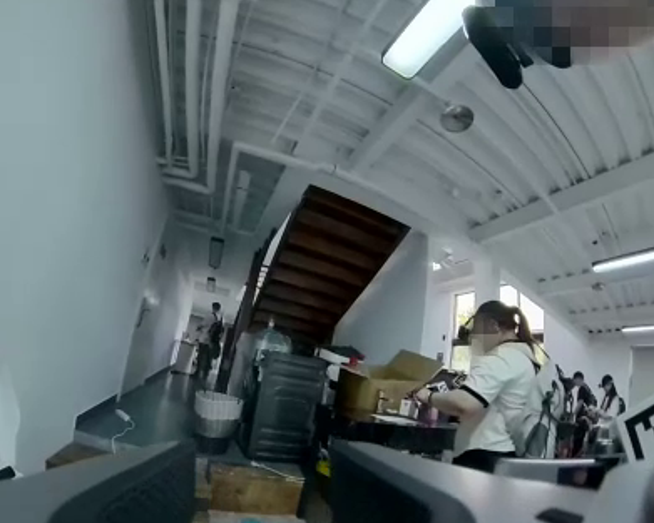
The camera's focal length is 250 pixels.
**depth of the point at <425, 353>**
about 2.37 m

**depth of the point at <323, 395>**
about 1.78 m

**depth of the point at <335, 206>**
about 2.55 m

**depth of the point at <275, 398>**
about 1.61 m

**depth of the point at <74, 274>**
about 0.91 m

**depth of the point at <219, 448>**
about 1.31 m

